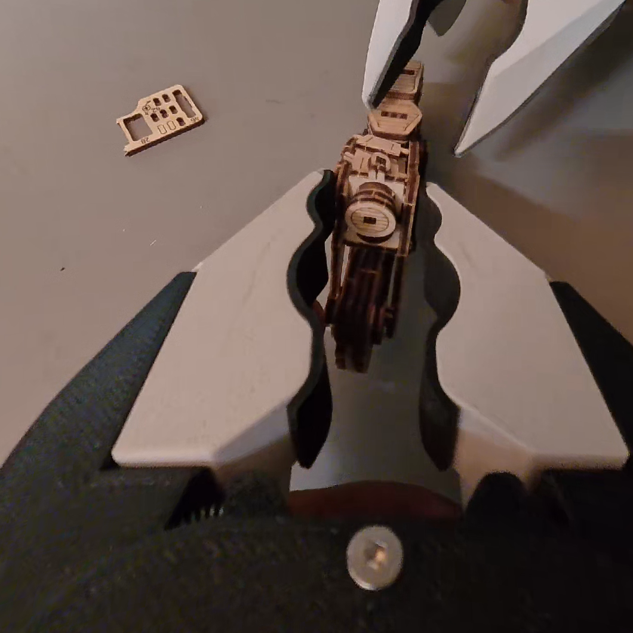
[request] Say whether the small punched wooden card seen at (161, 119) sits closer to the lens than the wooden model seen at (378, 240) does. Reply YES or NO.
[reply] NO
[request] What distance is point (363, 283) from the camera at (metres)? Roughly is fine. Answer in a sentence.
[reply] The z-distance from the camera to point (363, 283) is 0.13 metres.
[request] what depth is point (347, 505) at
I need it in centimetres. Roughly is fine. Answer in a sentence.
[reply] Seen from the camera, point (347, 505) lies at a depth of 16 centimetres.
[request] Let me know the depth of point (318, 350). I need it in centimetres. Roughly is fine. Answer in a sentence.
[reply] Looking through the camera, point (318, 350) is about 8 centimetres away.
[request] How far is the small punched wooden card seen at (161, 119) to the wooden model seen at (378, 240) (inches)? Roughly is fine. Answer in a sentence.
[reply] distance from the small punched wooden card seen at (161, 119) to the wooden model seen at (378, 240) is roughly 6 inches
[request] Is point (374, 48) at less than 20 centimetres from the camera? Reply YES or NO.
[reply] YES
